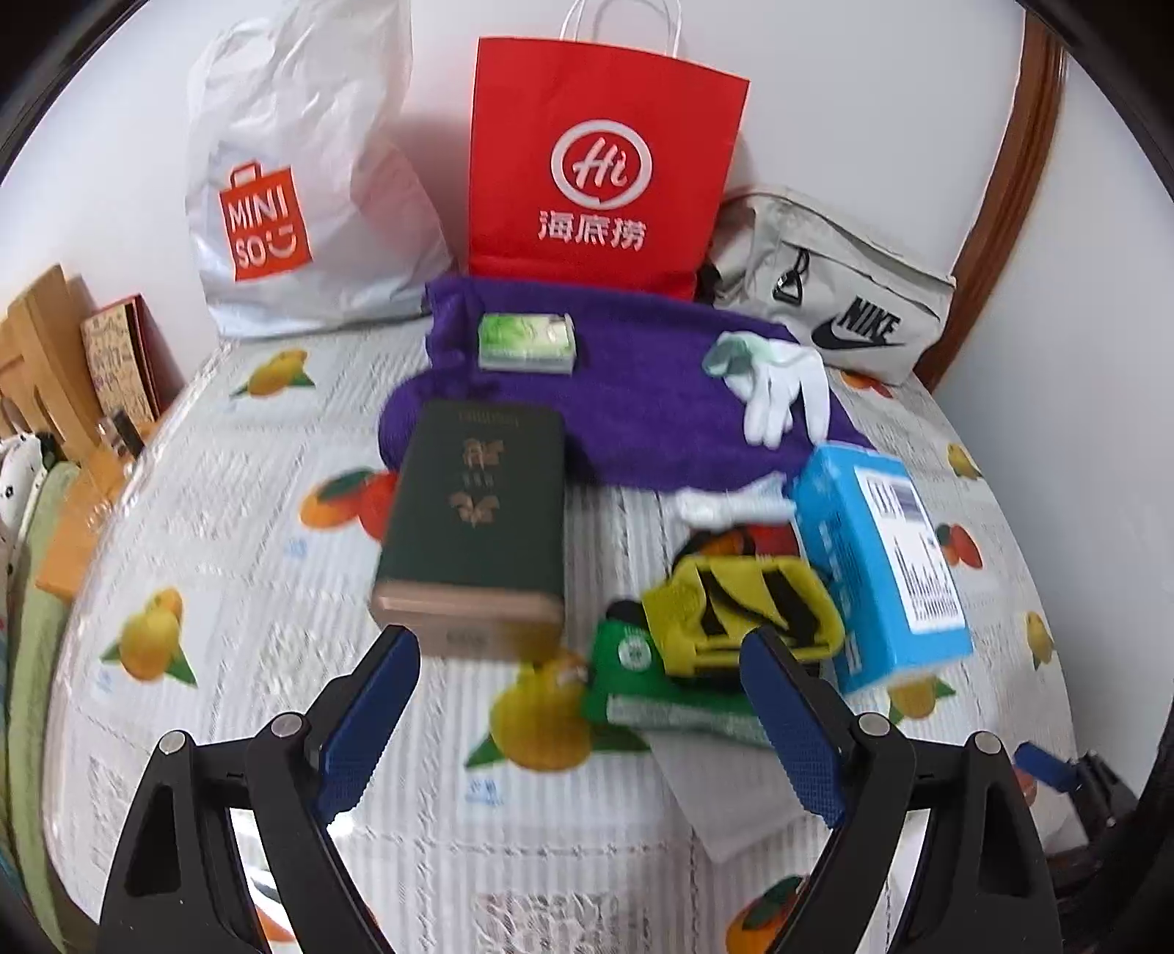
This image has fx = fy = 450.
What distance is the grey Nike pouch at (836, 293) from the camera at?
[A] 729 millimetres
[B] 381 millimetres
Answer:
[B] 381 millimetres
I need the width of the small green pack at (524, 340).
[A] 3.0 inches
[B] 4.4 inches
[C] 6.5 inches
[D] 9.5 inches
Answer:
[A] 3.0 inches
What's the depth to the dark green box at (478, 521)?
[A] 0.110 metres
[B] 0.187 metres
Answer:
[B] 0.187 metres
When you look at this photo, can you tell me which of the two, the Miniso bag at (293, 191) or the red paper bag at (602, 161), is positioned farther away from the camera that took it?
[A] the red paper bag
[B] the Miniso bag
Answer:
[A] the red paper bag
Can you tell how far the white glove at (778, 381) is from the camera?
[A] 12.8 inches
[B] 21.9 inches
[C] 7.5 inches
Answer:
[A] 12.8 inches
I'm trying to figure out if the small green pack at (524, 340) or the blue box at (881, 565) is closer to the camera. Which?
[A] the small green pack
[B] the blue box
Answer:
[B] the blue box
